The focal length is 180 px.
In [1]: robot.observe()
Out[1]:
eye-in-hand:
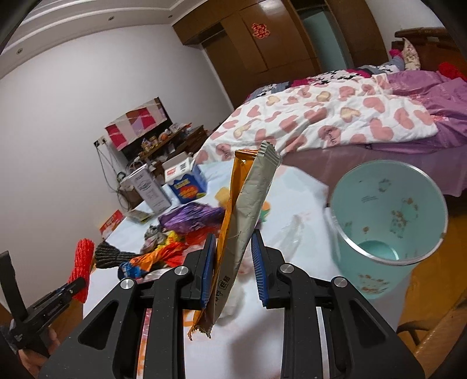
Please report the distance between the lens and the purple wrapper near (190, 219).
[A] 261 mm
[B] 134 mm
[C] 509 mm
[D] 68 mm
[A]
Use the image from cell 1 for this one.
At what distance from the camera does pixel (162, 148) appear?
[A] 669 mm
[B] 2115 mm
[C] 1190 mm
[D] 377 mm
[B]
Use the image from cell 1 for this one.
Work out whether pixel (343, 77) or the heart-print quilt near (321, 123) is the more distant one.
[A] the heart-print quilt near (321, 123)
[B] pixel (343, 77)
[B]
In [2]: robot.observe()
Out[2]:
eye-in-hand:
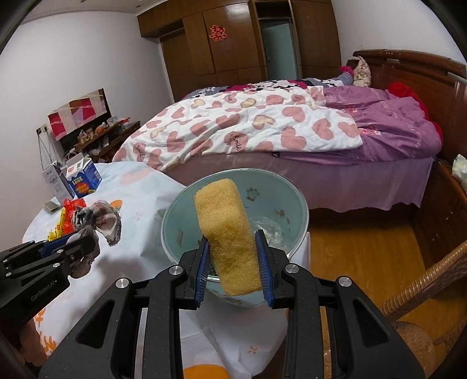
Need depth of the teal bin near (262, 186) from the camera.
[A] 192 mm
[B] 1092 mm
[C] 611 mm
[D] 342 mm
[D]
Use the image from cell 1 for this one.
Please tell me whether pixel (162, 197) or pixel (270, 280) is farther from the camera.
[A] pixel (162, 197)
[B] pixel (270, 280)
[A]
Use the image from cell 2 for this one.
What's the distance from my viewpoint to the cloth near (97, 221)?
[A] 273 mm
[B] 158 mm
[B]
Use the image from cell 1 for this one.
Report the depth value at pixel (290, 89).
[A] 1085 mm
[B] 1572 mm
[A]
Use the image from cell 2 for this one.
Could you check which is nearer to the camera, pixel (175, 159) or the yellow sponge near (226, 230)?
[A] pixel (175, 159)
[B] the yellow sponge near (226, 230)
[B]
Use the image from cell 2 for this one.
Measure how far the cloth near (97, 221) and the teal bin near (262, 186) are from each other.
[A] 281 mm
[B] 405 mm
[A]
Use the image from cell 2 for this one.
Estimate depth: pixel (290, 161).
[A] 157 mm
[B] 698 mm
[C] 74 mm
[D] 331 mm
[B]
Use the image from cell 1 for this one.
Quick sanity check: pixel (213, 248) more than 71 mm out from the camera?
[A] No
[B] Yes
[B]
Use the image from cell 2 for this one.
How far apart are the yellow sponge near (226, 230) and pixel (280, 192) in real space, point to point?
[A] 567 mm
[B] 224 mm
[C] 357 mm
[B]
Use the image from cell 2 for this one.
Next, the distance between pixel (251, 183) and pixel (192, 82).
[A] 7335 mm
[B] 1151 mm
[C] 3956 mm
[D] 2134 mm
[C]
